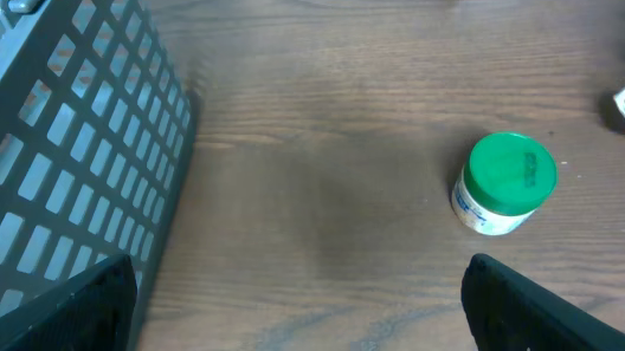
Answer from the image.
Question: Where does the green-lidded jar sit, left or right, with respect to the gripper?
[a] left [b] right
Answer: [b]

Question: In the direction the gripper is pointing, how far off is the green-lidded jar?
[a] 0.18 m [b] 0.12 m
Answer: [a]

